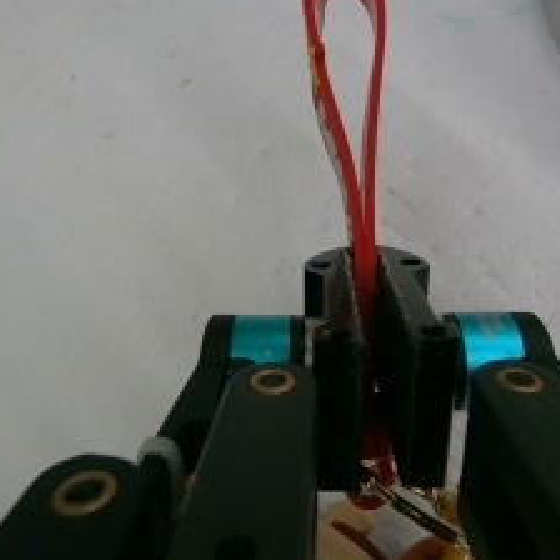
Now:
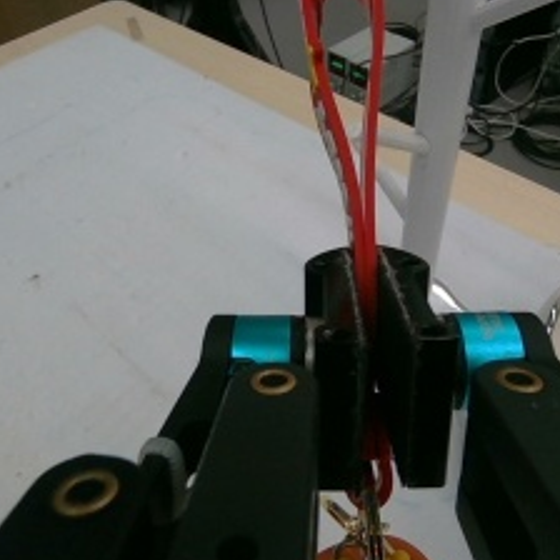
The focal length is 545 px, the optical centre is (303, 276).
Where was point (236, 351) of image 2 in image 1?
on the gripper
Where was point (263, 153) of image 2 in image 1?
out of view
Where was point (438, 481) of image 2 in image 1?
on the gripper
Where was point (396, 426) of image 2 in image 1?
on the gripper
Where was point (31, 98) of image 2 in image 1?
out of view
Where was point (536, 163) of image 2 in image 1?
out of view
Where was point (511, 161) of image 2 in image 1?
out of view
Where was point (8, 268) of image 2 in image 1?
out of view
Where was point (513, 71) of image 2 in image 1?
out of view
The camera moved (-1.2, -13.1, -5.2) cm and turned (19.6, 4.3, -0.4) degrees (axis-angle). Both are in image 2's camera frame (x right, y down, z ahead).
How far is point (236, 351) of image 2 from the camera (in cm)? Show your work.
Match in image 1: it moves with the camera, so can't triangulate
Estimated depth ≈ 8.7 cm
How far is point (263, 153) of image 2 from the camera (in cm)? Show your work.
Match in image 1: out of view, so can't triangulate
Estimated depth ≈ 44.3 cm
